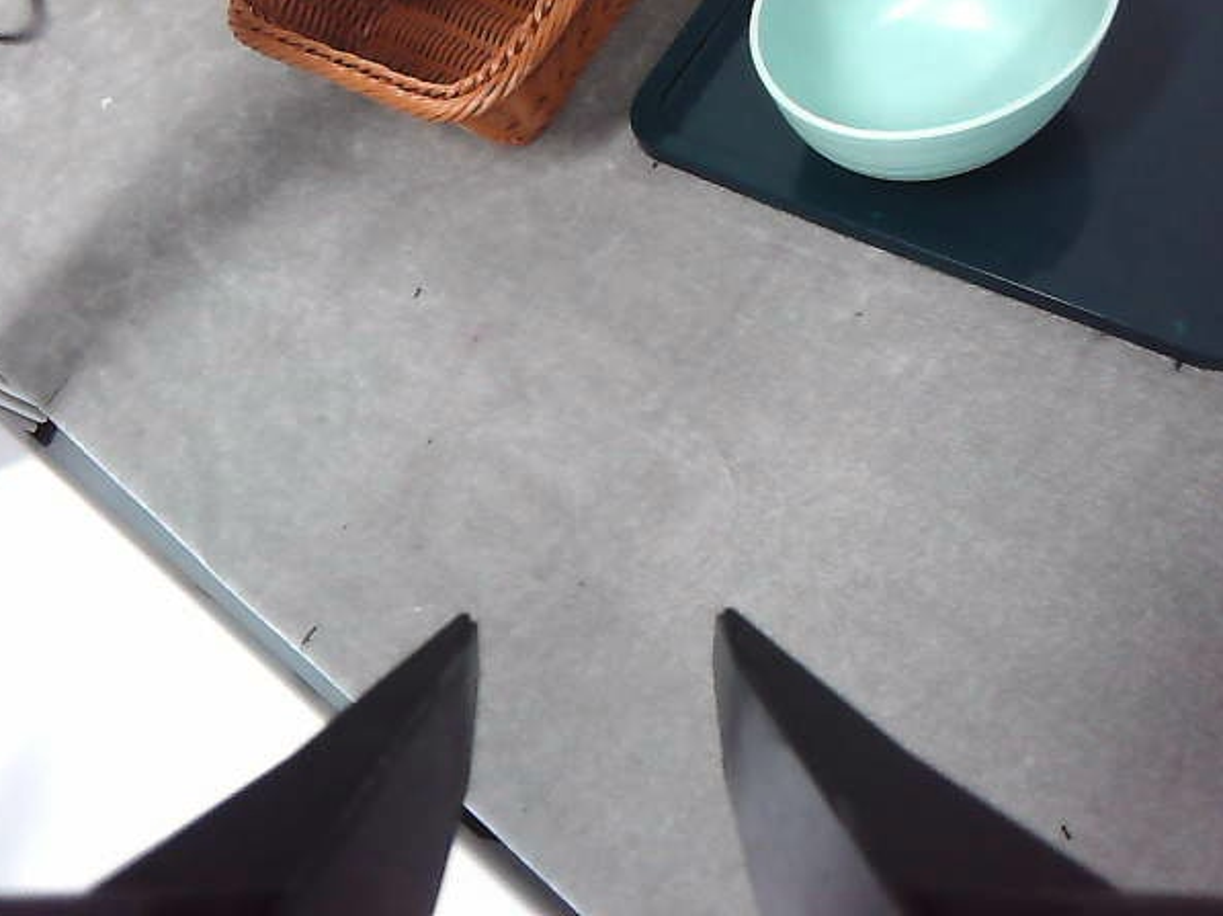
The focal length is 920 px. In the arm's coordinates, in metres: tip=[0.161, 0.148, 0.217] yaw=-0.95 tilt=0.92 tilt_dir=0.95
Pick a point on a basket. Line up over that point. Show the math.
Basket: pixel (455, 25)
Going straight down, the gripper lands at: (838, 796)
Error right in the image: about -0.146 m
Error up in the image: about 0.369 m
Image right, in the arm's axes = (cos(yaw), sin(yaw)) = (cos(-0.95), sin(-0.95)) = (0.582, -0.813)
Image up, in the arm's axes = (-sin(yaw), cos(yaw)) = (0.813, 0.582)
Move = error right * image right + error up * image up = -0.146 * (0.582, -0.813) + 0.369 * (0.813, 0.582) = (0.215, 0.333) m
New position = tip + move = (0.161, 0.148) + (0.215, 0.333) = (0.376, 0.481) m
Length of the move = sqrt(0.215^2 + 0.333^2) = 0.396 m
Lined up before moving (within 0.02 m)? 0.396 >= 0.02, so no
